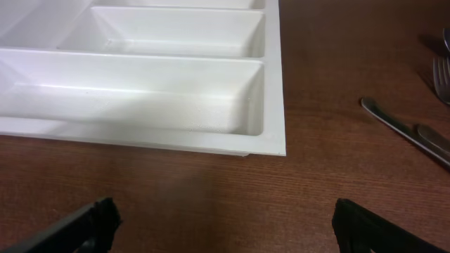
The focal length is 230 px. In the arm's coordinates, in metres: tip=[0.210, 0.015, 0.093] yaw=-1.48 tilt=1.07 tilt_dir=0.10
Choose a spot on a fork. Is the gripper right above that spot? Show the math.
Fork: pixel (441, 63)
Spot straight below the gripper: (225, 249)
Error right in the image ≈ 0.286 m
Error up in the image ≈ 0.220 m
Image right, in the arm's axes = (cos(yaw), sin(yaw)) = (cos(-1.48), sin(-1.48)) = (0.091, -0.996)
Image up, in the arm's axes = (-sin(yaw), cos(yaw)) = (0.996, 0.091)
Move = error right × image right + error up × image up = 0.286 × (0.091, -0.996) + 0.220 × (0.996, 0.091) = (0.245, -0.265) m
Goal = tip + move = (0.210, 0.015) + (0.245, -0.265) = (0.455, -0.250) m
Distance to move = √(0.245² + (-0.265)²) = 0.361 m
Lined up (within 0.02 m)? 0.361 ≥ 0.02, so no
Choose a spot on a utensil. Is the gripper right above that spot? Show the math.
Utensil: pixel (369, 105)
Spot straight below the gripper: (225, 249)
Error right in the image ≈ 0.166 m
Error up in the image ≈ 0.149 m
Image right, in the arm's axes = (cos(yaw), sin(yaw)) = (cos(-1.48), sin(-1.48)) = (0.091, -0.996)
Image up, in the arm's axes = (-sin(yaw), cos(yaw)) = (0.996, 0.091)
Move = error right × image right + error up × image up = 0.166 × (0.091, -0.996) + 0.149 × (0.996, 0.091) = (0.164, -0.152) m
Goal = tip + move = (0.210, 0.015) + (0.164, -0.152) = (0.374, -0.137) m
Distance to move = √(0.164² + (-0.152)²) = 0.224 m
Lined up (within 0.02 m)? 0.224 ≥ 0.02, so no
